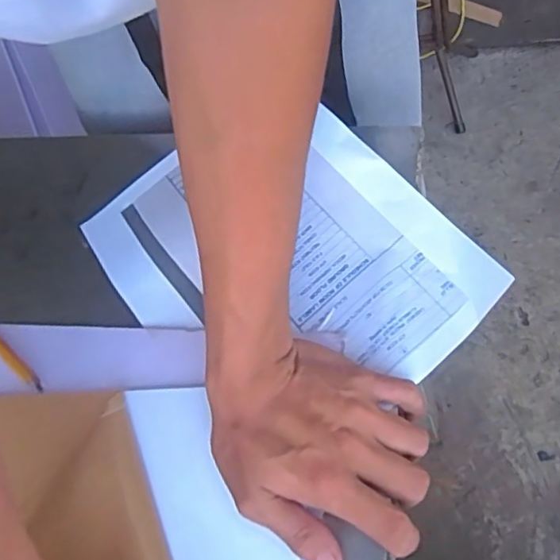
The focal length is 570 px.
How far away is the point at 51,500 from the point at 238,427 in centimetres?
11.8

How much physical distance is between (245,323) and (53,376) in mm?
184

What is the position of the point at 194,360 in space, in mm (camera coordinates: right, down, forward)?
(-51, 49, 439)

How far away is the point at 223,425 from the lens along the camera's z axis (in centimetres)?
36.2

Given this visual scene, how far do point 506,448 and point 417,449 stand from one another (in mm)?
795

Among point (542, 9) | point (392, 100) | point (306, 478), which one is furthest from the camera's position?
point (542, 9)

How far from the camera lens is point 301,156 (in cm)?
27.9

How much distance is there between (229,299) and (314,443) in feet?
0.32

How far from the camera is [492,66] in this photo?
1.50m

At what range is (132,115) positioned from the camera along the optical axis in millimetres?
628

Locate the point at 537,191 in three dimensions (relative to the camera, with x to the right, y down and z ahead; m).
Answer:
(0.634, -0.218, 1.295)

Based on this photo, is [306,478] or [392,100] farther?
[392,100]

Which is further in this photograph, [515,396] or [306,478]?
[515,396]

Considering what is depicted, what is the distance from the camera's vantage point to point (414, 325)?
1.302 ft

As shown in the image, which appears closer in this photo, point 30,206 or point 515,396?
point 30,206

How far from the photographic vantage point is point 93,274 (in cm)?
49.4

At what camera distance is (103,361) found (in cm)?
45.3

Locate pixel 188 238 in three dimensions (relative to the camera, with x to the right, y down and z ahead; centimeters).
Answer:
(-6.3, -3.7, 47.7)

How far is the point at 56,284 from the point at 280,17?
34.1cm

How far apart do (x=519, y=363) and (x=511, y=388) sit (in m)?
0.05

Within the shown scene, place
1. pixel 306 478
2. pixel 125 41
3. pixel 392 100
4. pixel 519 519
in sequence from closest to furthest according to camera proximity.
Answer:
pixel 306 478 → pixel 125 41 → pixel 392 100 → pixel 519 519

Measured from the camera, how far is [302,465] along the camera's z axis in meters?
0.34

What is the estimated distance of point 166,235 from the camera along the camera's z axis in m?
0.49
